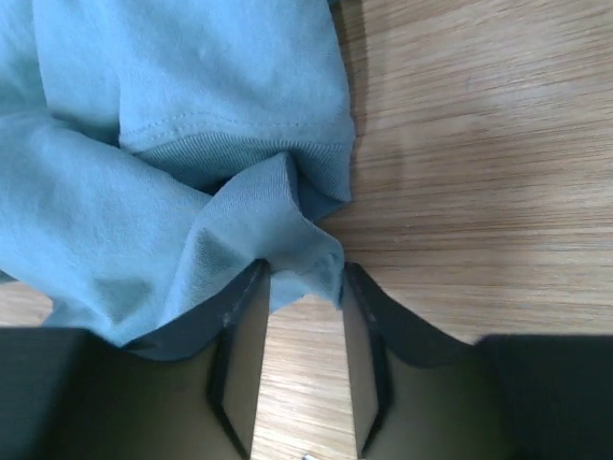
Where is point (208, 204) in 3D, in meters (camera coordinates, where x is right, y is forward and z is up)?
(-0.031, 0.133, 0.008)

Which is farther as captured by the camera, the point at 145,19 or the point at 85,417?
the point at 145,19

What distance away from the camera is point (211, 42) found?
0.393 feet

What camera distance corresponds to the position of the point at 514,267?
12.3 centimetres

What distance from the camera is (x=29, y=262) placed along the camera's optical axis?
0.151 meters

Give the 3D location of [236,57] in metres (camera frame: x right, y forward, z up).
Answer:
(-0.020, 0.119, 0.049)

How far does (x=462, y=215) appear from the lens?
12.6 centimetres

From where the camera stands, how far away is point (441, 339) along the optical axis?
0.080 meters

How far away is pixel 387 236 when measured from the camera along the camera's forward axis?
0.465 feet

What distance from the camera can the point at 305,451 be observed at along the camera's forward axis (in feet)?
0.661

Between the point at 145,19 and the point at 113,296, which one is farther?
the point at 113,296

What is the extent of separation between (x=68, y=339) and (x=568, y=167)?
0.116 metres

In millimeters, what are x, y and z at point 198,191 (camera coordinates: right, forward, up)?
(-36, 141, 13)

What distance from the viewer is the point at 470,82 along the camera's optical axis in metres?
0.113

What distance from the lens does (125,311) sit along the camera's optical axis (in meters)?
0.162

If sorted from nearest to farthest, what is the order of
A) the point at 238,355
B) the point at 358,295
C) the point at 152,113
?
the point at 238,355, the point at 358,295, the point at 152,113

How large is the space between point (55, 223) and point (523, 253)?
0.491ft

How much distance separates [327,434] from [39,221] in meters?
0.146

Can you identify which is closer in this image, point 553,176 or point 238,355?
point 238,355

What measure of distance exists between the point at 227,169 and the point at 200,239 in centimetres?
2.5

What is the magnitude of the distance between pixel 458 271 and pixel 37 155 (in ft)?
0.496

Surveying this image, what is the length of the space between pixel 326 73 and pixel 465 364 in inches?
3.72

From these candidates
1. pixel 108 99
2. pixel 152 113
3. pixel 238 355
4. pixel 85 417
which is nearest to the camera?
pixel 85 417
